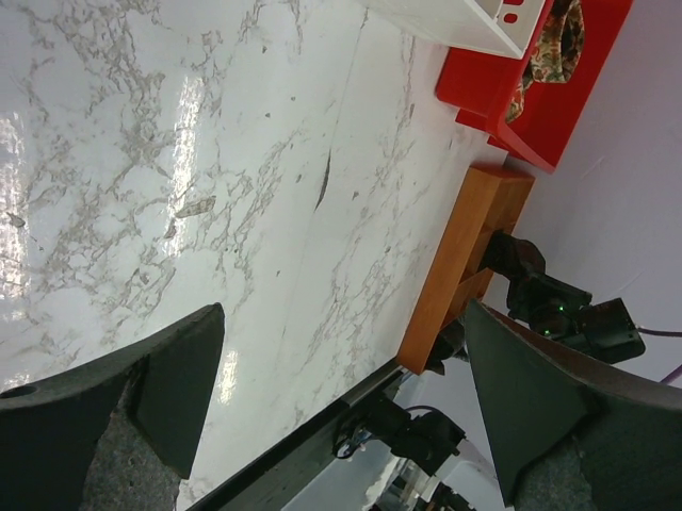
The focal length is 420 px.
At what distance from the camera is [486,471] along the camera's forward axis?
23.36 inches

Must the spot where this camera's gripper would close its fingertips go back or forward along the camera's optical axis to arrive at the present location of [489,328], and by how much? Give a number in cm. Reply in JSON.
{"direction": "back", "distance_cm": 2.5}

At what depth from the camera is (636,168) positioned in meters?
0.69

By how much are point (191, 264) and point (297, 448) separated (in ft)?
1.19

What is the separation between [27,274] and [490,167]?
2.089ft

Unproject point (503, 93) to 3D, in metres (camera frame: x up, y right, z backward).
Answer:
(0.144, 0.137, -0.365)

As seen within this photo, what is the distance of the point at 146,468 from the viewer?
9.2cm

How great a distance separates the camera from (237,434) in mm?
395

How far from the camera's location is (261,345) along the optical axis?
1.189 ft

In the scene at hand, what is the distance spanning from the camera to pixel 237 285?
0.993 feet

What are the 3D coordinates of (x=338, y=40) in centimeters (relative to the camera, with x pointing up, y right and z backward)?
(14.4, -0.6, -27.7)

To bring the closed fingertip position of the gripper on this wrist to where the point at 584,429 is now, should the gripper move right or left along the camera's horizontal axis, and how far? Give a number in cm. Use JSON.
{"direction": "right", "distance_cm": 4.4}

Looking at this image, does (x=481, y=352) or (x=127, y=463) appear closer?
(x=127, y=463)

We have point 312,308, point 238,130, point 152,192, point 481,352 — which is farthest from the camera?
point 312,308

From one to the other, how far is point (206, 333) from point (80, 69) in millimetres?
124

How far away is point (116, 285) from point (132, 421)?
0.522 ft

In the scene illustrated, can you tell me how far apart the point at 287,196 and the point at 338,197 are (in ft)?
0.21

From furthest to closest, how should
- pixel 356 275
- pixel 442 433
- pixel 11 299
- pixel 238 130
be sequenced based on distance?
pixel 442 433, pixel 356 275, pixel 238 130, pixel 11 299

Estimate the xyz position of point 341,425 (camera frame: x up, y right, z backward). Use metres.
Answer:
(-0.250, -0.008, -0.618)

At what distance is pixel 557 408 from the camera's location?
0.274 ft

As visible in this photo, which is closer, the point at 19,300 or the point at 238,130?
the point at 19,300

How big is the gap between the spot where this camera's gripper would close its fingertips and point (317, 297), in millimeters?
257

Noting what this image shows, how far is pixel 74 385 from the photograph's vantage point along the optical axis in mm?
75

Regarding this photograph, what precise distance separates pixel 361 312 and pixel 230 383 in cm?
20.2

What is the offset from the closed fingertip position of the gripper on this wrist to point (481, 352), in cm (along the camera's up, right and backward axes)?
(-1.1, 4.4, 1.9)

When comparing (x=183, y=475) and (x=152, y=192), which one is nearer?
(x=183, y=475)

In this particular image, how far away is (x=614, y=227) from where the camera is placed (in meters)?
0.72
